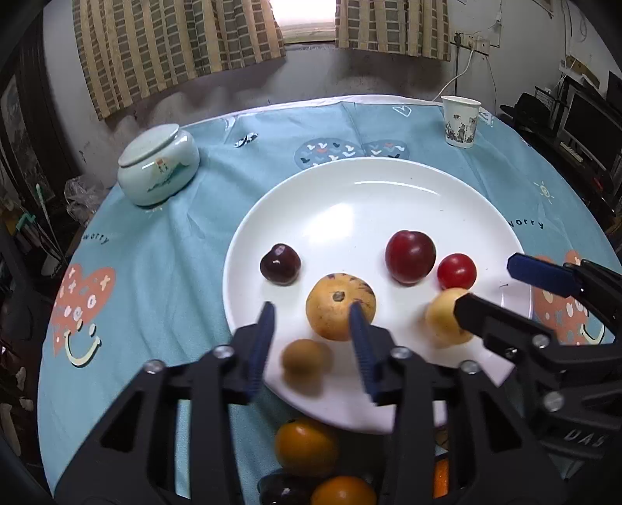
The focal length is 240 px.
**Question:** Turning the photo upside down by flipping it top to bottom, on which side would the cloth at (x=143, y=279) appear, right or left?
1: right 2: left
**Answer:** 2

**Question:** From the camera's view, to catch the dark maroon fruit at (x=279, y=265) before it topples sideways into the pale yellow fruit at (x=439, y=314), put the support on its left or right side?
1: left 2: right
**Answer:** 2

